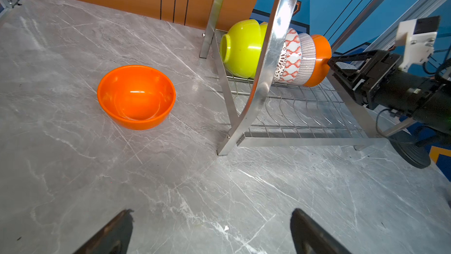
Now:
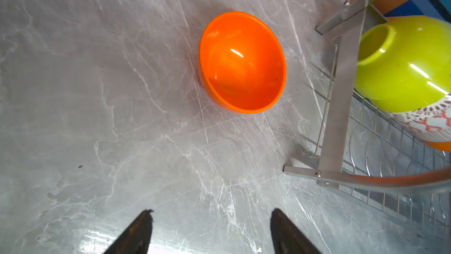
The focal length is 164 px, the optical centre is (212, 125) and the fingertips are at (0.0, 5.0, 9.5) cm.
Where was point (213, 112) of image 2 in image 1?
[139, 139]
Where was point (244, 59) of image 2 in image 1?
[144, 93]
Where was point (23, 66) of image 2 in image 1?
out of view
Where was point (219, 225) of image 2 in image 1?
[178, 225]
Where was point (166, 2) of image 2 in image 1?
[74, 85]
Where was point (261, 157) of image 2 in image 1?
[194, 153]
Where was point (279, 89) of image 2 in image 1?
[173, 97]
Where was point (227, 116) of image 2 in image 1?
[152, 137]
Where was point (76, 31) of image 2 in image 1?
out of view
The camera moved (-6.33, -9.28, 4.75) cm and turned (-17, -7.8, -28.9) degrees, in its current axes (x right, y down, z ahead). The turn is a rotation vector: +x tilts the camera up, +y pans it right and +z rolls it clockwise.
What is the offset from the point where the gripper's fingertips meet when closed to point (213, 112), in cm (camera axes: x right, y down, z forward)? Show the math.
In image 1: (139, 139)
Lens distortion: small
Without the rotation = (139, 139) rotated by (17, 7.8, 28.9) degrees = (175, 60)
Shift in y = 60 − 112 = -52 px
Pixels from centre = 60 − 125 = -65 px
Depth = (focal length × move down − pixels from centre × move ahead) ÷ shift = (164 × (-9.28) − (-65) × 4.75) ÷ (-52) = (-1521.92 − (-308.75)) ÷ (-52) = -1213.17 ÷ (-52) = 23.3 cm
Right of the camera ≈ 0.1 cm
Down from the camera ≈ -1.7 cm
From the fingertips = (right, down, depth) − fingertips = (0.1, -1.7, 23.3) − (0.0, 5.0, 9.5) = (0.1, -6.7, 13.8) cm
Would the fingertips close on that exact spot? no
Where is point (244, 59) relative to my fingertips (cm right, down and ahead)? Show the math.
In image 1: (144, 93)
Lens distortion: small
Without the rotation = (144, 93) rotated by (17, 7.8, 28.9) degrees = (199, 14)
Shift in x = 199 − 244 = -45 px
Pixels from centre = 199 − 212 = -13 px
Depth = (focal length × move right − pixels from centre × move ahead) ÷ shift = (164 × (-6.33) − (-13) × 4.75) ÷ (-45) = (-1038.12 − (-61.75)) ÷ (-45) = -976.37 ÷ (-45) = 21.7 cm
Right of the camera ≈ 4.1 cm
Down from the camera ≈ -8.1 cm
From the fingertips = (right, down, depth) − fingertips = (4.1, -8.1, 21.7) − (0.0, 5.0, 9.5) = (4.1, -13.1, 12.2) cm
Would the fingertips close on that exact spot? no
